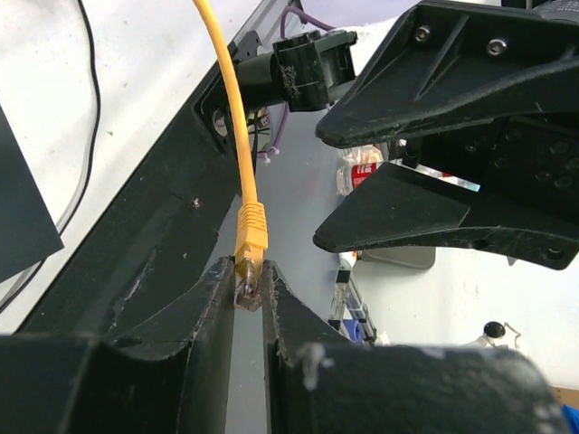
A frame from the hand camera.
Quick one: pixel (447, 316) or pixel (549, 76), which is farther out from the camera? pixel (447, 316)
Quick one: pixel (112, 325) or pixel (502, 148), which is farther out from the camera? pixel (112, 325)
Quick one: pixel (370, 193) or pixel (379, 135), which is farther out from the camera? pixel (370, 193)
